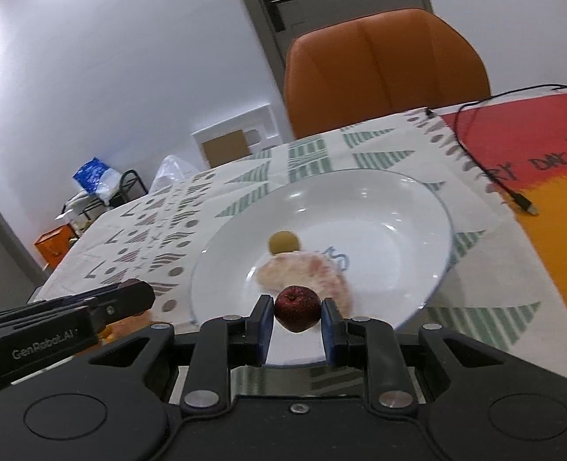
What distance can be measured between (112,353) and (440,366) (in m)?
0.082

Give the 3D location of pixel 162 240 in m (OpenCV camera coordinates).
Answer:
(-0.157, 0.014, 0.410)

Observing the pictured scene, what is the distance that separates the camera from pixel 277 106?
164.5 centimetres

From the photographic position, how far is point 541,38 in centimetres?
61.2

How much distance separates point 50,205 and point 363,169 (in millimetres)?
2589

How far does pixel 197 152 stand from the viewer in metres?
1.810

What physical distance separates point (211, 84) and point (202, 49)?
0.652 feet

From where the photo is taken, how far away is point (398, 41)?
0.640 meters

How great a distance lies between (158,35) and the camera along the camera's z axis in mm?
1426

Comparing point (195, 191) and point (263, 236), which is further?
point (195, 191)

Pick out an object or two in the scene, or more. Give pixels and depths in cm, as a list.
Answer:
- small yellow-green fruit (284, 241): 28.5 cm
- peeled pomelo segment (308, 273): 24.4 cm
- plate (423, 216): 23.5 cm

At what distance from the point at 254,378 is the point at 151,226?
332mm

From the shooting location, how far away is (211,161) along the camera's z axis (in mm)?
1781

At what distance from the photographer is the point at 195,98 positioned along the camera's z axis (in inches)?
64.41

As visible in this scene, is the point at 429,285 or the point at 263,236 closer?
the point at 429,285

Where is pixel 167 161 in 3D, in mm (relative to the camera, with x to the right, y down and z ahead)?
(-633, -374, 1698)

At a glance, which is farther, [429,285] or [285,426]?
[429,285]

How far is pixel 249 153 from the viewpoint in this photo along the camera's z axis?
5.749 ft
